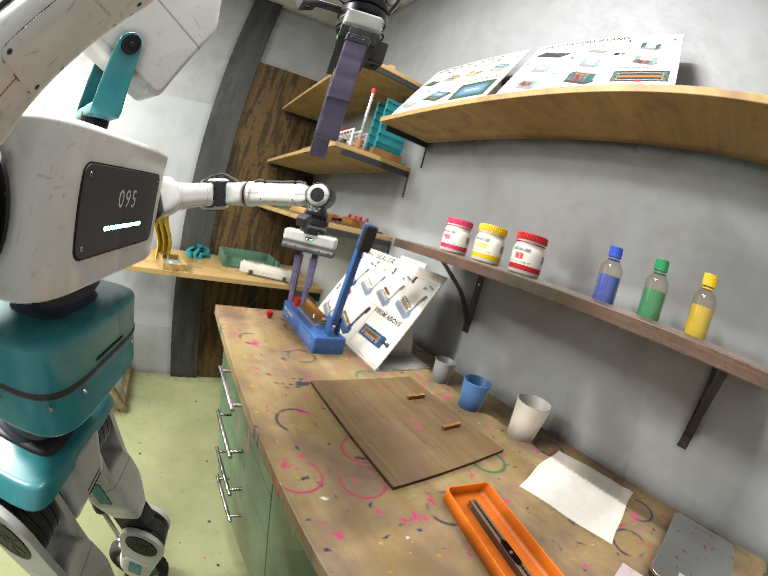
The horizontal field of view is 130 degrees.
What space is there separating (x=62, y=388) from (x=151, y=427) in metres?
1.594

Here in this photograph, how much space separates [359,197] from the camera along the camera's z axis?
1.565 meters

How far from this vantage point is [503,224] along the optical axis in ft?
2.908

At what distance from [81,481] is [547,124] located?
1171 millimetres

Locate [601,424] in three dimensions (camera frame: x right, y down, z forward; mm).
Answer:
(474, 297, 593)

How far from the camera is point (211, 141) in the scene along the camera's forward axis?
5.514 ft

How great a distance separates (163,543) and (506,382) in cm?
97.3

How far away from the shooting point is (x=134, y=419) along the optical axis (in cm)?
138.9

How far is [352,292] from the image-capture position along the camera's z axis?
109.5 cm

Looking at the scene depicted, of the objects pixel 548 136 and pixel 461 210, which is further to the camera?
pixel 461 210

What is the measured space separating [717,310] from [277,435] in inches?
32.45

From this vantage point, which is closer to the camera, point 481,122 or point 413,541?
point 413,541

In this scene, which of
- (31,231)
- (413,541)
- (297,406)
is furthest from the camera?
(297,406)

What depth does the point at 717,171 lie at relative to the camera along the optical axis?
416 mm

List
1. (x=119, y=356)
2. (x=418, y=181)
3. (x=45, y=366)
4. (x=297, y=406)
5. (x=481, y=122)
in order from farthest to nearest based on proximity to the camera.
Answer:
1. (x=418, y=181)
2. (x=481, y=122)
3. (x=297, y=406)
4. (x=119, y=356)
5. (x=45, y=366)

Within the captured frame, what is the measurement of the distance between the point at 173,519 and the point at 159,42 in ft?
4.934

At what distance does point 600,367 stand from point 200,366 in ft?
7.382

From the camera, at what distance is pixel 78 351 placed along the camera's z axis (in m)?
0.260

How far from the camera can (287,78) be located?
1.801 meters

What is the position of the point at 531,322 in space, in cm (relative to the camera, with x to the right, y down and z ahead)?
(36.6, 8.6, 78.6)

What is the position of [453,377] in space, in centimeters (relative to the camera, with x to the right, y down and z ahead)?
(19.5, 25.1, 91.6)

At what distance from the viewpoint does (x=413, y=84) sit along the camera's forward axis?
3.765 feet

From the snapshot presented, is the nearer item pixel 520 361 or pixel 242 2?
pixel 520 361
